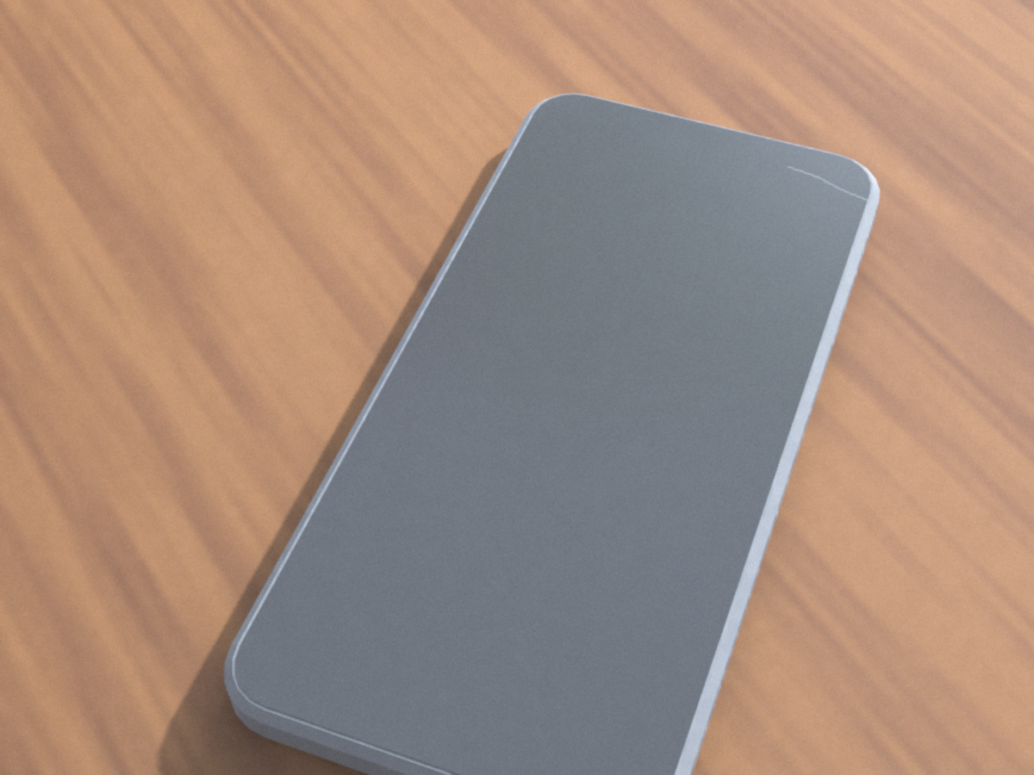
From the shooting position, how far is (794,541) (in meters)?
0.262

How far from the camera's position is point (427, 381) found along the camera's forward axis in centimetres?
27.4

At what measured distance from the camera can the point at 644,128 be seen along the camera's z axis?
12.38 inches

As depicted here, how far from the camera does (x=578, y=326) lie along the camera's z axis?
0.923 ft

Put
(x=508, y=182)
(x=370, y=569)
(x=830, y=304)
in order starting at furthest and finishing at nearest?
(x=508, y=182) > (x=830, y=304) > (x=370, y=569)

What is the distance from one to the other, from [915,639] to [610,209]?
0.102 meters

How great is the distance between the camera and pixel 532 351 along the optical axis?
0.912ft

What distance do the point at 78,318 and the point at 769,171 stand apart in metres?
0.137

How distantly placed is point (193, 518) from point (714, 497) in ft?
0.293

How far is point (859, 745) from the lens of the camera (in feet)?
0.781

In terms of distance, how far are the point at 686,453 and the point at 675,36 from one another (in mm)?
122

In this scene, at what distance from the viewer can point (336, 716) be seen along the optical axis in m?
0.234

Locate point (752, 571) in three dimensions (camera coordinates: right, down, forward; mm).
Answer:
(38, 30, 250)

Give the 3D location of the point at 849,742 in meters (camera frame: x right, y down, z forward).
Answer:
(0.051, 0.055, 0.238)

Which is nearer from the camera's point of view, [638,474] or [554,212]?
[638,474]

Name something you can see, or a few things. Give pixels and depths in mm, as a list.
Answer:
- phone [566,460]: 263 mm

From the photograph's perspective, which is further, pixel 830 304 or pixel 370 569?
pixel 830 304

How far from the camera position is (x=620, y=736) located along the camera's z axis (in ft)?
0.757
